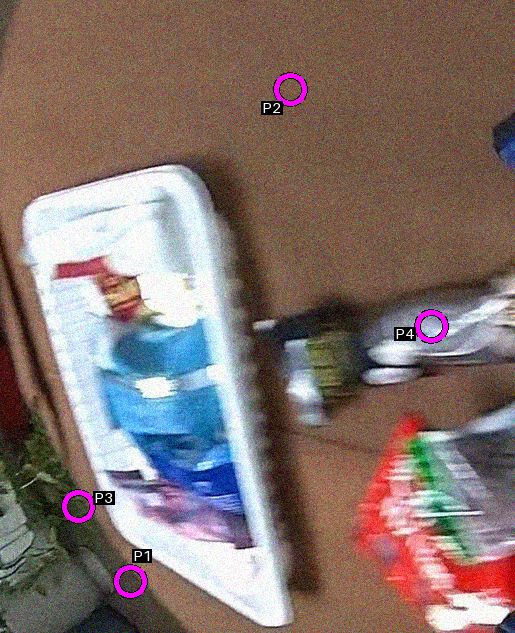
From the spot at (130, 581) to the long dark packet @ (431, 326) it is 241 cm.
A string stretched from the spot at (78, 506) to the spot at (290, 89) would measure 228 cm.
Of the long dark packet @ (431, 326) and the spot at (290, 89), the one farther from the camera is the spot at (290, 89).
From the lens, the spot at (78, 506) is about 221 cm away.
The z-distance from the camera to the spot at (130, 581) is 224 cm.
